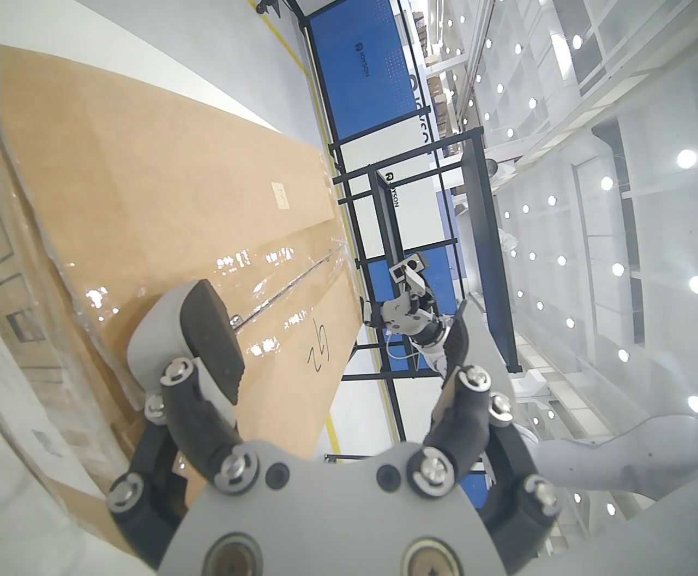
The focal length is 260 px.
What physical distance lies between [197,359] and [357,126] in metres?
3.36

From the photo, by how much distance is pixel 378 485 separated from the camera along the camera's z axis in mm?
54

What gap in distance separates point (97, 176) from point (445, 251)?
3.08 m

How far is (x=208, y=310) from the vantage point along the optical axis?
0.09 meters

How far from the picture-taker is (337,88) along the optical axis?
2.81 metres

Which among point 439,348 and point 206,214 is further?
point 439,348

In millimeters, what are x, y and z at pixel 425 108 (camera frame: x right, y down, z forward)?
(938, -1884, 2599)

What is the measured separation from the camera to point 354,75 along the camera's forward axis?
2710mm

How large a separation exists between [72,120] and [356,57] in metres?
3.57

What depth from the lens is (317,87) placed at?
9.420ft

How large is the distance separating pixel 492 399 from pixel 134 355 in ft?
0.36

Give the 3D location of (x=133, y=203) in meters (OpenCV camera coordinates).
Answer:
(-0.075, -0.034, 0.095)

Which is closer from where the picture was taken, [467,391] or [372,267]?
[467,391]

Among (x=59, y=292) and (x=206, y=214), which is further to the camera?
(x=206, y=214)

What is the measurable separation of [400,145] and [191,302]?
10.504 feet

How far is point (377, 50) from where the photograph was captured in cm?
257.8

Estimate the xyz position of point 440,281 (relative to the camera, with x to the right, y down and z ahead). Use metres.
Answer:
(1.204, -0.129, 2.933)

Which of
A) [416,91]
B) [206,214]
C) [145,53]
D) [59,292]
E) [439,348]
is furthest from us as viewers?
[416,91]

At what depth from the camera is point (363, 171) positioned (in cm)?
90.9

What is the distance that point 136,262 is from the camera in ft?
0.30

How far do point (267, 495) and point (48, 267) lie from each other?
8.5cm

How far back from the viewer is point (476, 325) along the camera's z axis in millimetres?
106

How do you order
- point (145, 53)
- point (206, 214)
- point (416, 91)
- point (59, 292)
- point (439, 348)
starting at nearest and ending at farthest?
point (59, 292), point (206, 214), point (145, 53), point (439, 348), point (416, 91)
